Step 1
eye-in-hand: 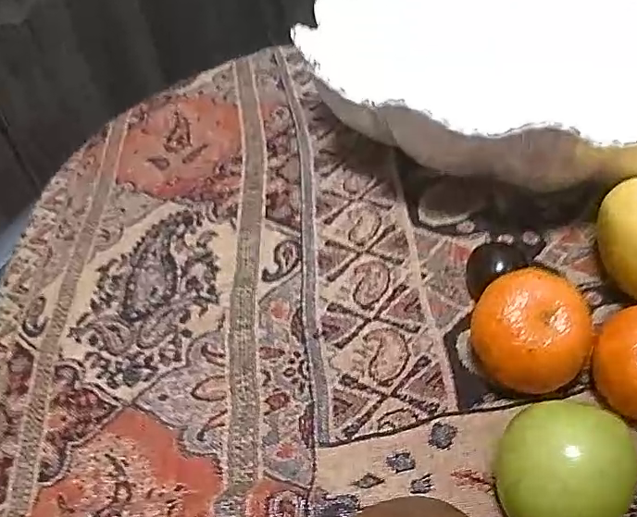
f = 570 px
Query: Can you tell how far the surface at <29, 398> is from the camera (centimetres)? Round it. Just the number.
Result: 25
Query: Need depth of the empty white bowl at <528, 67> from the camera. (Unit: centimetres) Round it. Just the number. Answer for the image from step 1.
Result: 38
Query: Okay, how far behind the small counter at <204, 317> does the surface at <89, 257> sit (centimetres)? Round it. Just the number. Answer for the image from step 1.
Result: 5
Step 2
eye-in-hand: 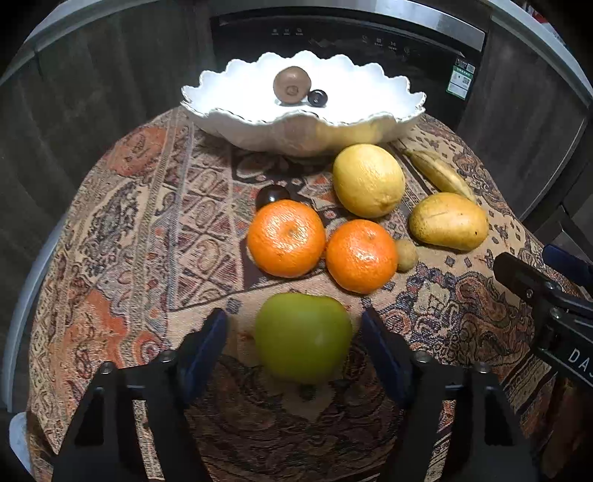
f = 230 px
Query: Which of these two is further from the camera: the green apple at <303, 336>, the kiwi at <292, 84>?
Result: kiwi
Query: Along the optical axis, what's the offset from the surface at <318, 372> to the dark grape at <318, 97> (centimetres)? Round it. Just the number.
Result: 16
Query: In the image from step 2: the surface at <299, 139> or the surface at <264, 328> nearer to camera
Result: surface at <264, 328>
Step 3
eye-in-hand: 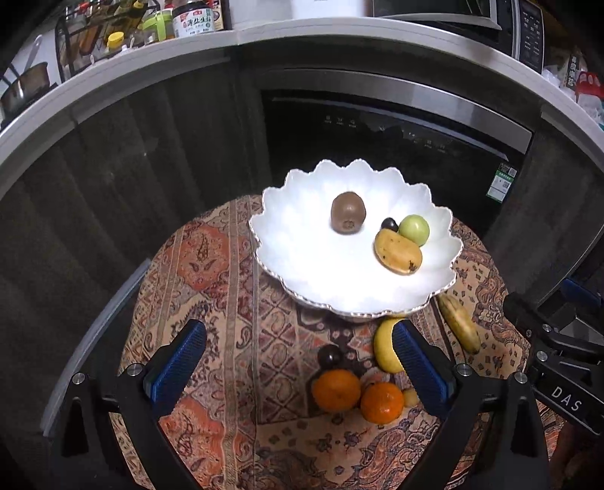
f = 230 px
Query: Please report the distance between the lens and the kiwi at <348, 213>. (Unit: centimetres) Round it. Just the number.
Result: 32
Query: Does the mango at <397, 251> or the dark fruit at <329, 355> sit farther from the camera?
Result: mango
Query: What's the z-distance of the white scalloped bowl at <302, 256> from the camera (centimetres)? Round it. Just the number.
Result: 33
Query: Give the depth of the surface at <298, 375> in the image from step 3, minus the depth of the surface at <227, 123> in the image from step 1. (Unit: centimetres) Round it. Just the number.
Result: -16
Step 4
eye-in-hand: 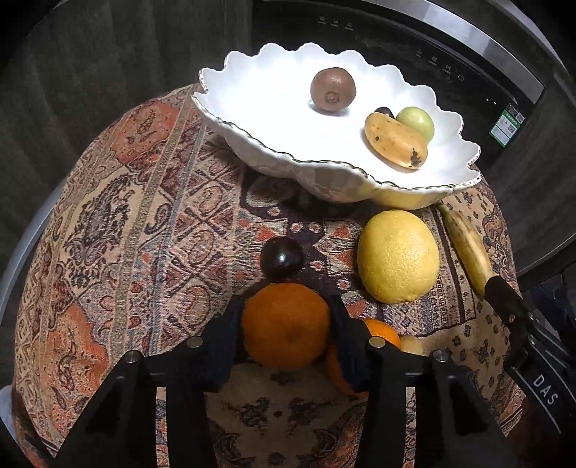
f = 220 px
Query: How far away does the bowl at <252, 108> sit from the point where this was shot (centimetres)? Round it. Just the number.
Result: 21
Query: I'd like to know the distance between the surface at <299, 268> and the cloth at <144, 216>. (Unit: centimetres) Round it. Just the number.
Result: 13
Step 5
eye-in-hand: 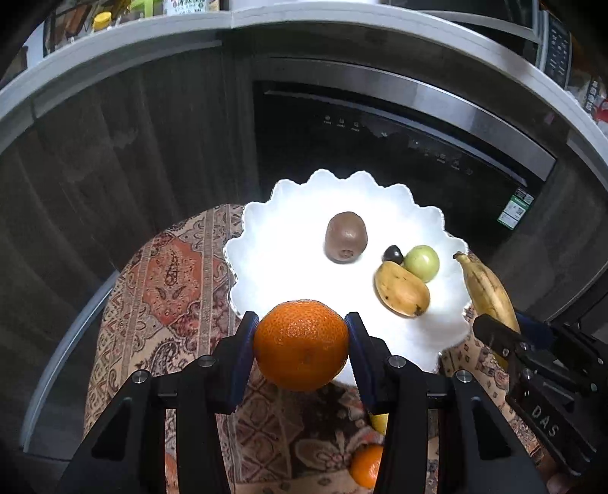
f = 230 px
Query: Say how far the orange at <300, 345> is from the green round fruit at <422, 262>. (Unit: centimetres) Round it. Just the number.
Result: 22
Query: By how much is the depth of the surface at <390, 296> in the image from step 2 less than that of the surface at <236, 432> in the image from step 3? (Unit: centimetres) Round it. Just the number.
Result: 5
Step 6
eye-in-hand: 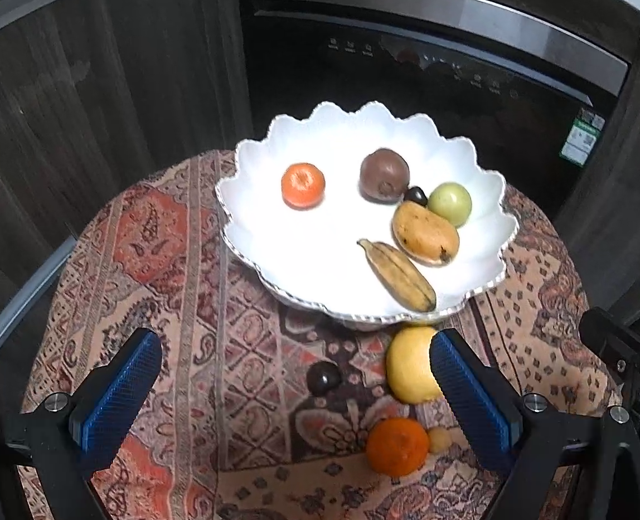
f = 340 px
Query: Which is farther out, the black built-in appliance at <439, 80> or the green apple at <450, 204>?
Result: black built-in appliance
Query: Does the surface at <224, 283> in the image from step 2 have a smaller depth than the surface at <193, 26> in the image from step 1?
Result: Yes
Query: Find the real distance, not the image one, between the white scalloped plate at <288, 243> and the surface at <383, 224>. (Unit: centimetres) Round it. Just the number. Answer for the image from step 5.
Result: 14
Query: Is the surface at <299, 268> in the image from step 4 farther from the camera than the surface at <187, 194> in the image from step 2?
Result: No
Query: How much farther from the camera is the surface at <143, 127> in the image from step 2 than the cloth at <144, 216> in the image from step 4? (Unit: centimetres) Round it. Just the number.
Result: 13
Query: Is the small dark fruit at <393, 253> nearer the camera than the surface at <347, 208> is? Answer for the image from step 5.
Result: Yes
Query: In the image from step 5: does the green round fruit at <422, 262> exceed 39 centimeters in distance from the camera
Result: No
